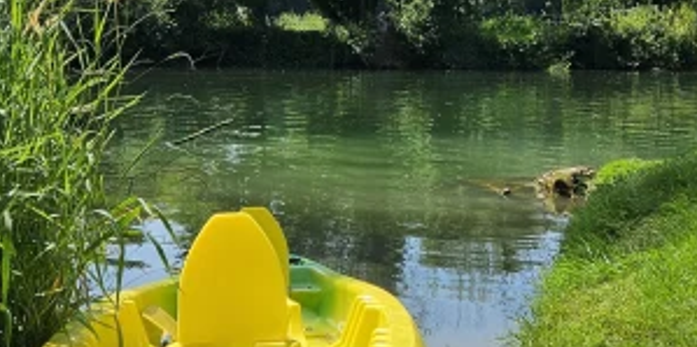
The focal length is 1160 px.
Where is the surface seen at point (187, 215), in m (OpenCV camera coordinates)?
(-1.66, 0.43, 11.92)

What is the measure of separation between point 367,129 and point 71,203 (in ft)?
58.4

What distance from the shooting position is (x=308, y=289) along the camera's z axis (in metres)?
5.78

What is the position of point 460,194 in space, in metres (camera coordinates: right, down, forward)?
(1.33, 0.25, 13.82)

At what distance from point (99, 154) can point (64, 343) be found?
0.67 meters

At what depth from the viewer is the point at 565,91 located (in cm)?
3215

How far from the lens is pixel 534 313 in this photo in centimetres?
715

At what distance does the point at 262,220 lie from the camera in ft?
18.2

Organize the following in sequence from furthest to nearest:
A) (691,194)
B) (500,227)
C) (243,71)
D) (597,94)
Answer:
(243,71) → (597,94) → (500,227) → (691,194)

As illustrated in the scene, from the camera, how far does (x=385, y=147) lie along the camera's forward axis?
18538 millimetres

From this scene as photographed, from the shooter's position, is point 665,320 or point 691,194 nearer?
point 665,320

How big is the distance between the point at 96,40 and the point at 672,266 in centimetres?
419

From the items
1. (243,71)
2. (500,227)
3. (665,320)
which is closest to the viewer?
(665,320)

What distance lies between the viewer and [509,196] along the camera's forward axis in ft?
44.8

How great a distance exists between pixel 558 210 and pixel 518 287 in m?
3.88

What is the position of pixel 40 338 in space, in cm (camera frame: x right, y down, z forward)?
(-104, 56, 388)

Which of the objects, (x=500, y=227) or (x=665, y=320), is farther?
(x=500, y=227)

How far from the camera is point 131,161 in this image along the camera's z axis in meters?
4.65

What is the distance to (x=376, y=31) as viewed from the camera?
42.5 metres

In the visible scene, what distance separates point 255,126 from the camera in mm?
21276

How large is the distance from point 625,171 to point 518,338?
6.75 metres

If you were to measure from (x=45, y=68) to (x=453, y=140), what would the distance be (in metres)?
15.9
